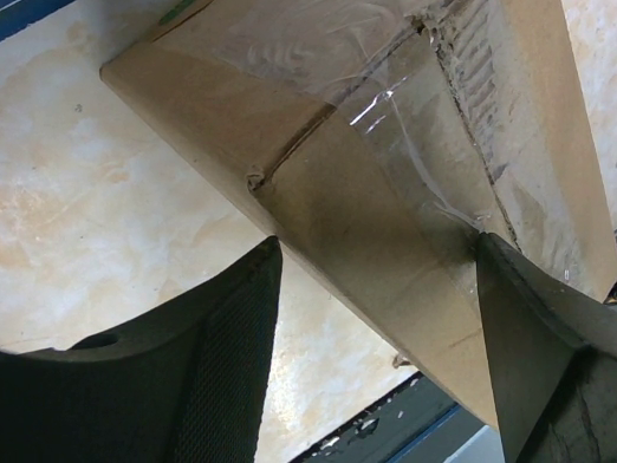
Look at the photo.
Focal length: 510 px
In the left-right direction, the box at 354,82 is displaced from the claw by 0.6 cm left.
